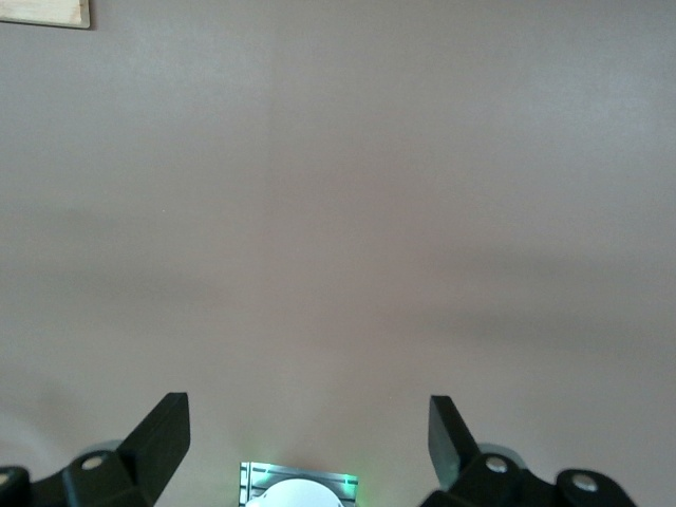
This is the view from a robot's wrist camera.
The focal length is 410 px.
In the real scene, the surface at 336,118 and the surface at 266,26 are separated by 13.5 centimeters, point to point.
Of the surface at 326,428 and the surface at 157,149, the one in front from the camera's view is the surface at 157,149.
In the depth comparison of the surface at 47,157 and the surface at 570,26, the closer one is the surface at 570,26.
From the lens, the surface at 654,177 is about 50.7 centimeters away.
